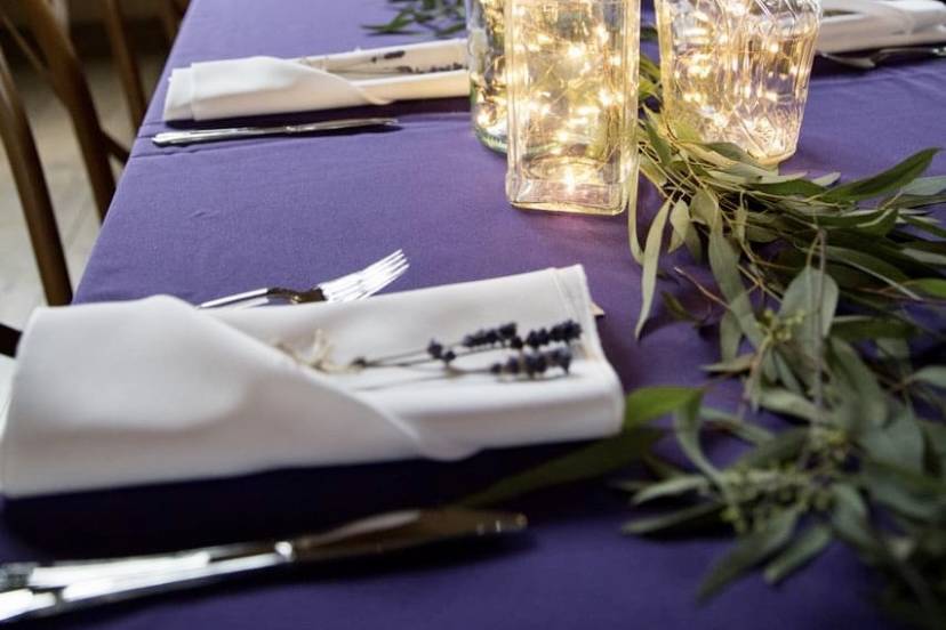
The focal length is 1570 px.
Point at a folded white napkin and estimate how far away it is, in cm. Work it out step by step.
Position in the image: (318, 80)
Endpoints: (167, 96), (464, 66)
Span in the image = √((464 − 167)² + (96 − 66)²) = 299 px
Physical span ≈ 22.0 cm
Distance from the camera = focal length × physical span ÷ span in the image = 1570 × 22.0 ÷ 299 = 115.5 cm
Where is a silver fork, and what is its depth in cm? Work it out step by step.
Position in the image: (323, 289)
Endpoints: (198, 307), (406, 271)
Span in the image = √((406 − 198)² + (307 − 271)²) = 211 px
Physical span ≈ 12.4 cm
Distance from the camera = focal length × physical span ÷ span in the image = 1570 × 12.4 ÷ 211 = 92.3 cm
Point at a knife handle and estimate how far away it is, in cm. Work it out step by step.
Position in the image: (211, 135)
Endpoints: (151, 139), (282, 128)
Span in the image = √((282 − 151)² + (139 − 128)²) = 131 px
Physical span ≈ 9.4 cm
Distance from the camera = focal length × physical span ÷ span in the image = 1570 × 9.4 ÷ 131 = 112.7 cm
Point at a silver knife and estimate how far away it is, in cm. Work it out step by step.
Position in the image: (263, 131)
Endpoints: (151, 140), (395, 120)
Span in the image = √((395 − 151)² + (140 − 120)²) = 245 px
Physical span ≈ 17.4 cm
Distance from the camera = focal length × physical span ÷ span in the image = 1570 × 17.4 ÷ 245 = 111.5 cm
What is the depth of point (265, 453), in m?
0.781
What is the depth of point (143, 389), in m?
0.791
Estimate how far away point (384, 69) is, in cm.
120.7
